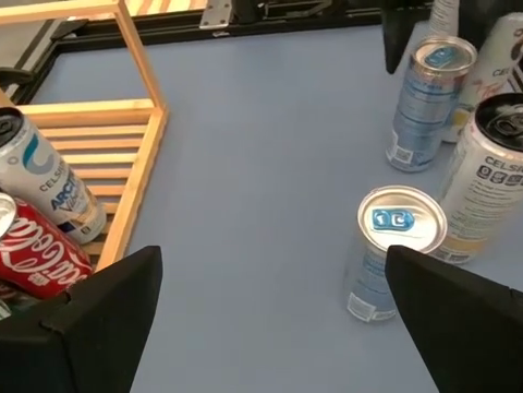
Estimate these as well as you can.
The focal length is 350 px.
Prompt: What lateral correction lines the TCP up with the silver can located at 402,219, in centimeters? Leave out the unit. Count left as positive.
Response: -9

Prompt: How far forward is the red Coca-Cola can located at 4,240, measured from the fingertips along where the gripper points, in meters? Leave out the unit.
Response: 0.14

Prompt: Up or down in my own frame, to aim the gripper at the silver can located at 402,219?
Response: down

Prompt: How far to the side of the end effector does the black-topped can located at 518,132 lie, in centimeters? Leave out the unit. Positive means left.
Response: -16

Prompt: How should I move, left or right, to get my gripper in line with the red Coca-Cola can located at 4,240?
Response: left

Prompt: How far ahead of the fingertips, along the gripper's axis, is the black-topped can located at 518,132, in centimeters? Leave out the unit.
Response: 13

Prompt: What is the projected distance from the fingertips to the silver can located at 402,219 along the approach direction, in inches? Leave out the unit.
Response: 4

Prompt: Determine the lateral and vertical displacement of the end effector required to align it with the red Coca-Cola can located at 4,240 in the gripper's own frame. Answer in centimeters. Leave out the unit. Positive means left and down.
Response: (19, 6)

